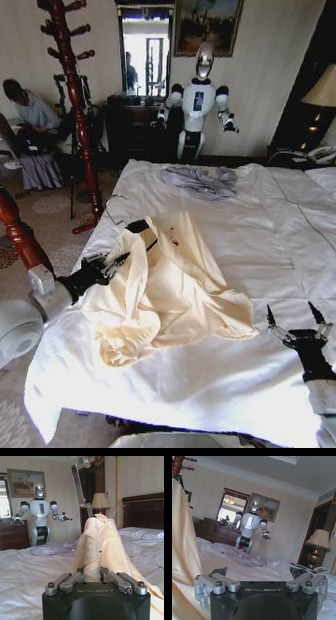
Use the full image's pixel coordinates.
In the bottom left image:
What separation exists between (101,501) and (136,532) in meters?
1.07

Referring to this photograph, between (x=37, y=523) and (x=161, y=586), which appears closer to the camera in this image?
(x=161, y=586)

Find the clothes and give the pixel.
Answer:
(102, 541)

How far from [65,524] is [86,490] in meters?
1.13

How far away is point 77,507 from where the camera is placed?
13.064 feet

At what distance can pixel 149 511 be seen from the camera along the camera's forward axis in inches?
80.38

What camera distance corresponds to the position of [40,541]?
2322 mm

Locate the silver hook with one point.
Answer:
[78, 481]

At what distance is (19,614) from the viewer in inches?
21.47

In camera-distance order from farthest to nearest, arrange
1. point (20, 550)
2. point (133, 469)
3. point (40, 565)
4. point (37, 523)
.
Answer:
point (133, 469), point (37, 523), point (20, 550), point (40, 565)

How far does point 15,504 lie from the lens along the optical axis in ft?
10.41

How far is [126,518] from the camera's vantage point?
8.000 ft

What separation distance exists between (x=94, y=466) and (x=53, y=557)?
262.2 centimetres

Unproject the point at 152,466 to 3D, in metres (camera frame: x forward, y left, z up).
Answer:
(1.959, -1.038, 1.049)

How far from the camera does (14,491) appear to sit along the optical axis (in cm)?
310.4

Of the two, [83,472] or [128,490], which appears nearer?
[128,490]

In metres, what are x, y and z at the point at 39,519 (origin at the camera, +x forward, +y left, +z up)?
(1.942, 0.613, 0.267)

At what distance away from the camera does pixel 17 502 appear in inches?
125.42

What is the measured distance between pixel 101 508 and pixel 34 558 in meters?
1.86
